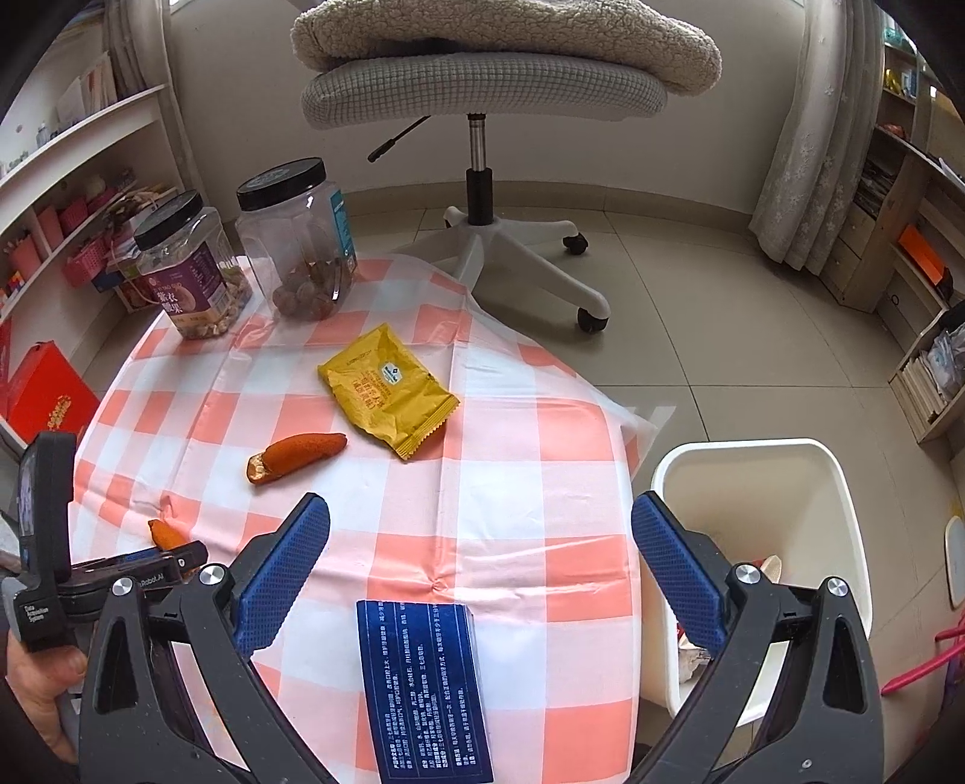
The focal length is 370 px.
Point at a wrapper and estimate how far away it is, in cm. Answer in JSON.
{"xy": [383, 389], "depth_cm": 28.9}
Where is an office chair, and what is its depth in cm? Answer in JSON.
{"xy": [483, 91], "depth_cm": 28.8}
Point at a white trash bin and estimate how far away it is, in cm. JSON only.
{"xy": [760, 483], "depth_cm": 27.0}
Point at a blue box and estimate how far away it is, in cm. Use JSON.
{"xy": [420, 688], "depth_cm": 13.4}
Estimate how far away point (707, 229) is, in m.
1.053
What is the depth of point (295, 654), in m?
0.172
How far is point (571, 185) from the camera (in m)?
1.036
